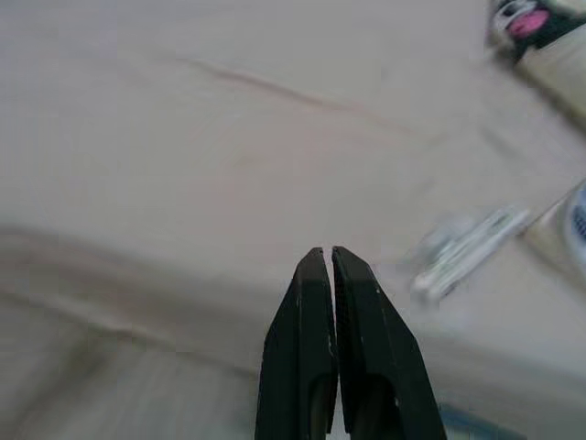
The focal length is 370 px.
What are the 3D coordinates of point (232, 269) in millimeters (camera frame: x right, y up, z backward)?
(-57, -51, -357)

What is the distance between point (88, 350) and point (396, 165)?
29.85 inches

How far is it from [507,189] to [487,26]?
258mm

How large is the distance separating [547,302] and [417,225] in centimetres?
12.5

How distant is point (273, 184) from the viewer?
41.2cm

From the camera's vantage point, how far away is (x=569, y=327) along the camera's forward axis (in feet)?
1.019

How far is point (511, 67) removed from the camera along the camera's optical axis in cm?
46.7

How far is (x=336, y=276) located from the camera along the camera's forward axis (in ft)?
0.307

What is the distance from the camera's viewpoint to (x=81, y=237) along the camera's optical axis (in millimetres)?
385

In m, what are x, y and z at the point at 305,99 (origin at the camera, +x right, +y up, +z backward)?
(0.017, 0.154, -0.493)

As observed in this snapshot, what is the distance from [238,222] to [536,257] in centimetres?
28.4

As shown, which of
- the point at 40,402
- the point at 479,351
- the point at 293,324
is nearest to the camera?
the point at 293,324

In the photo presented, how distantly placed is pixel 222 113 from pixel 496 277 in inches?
14.24

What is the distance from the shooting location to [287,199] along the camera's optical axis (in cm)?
40.0

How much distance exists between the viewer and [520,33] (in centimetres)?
45.2

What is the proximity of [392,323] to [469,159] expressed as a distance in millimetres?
399

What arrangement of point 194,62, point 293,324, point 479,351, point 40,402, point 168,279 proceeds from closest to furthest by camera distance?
point 293,324
point 479,351
point 168,279
point 194,62
point 40,402

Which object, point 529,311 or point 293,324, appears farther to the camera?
point 529,311

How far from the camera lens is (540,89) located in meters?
0.438

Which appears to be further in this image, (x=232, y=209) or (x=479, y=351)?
(x=232, y=209)

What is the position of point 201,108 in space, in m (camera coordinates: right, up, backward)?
(-0.118, 0.141, -0.488)

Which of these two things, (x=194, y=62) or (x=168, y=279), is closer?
(x=168, y=279)

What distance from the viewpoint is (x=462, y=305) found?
0.321 meters
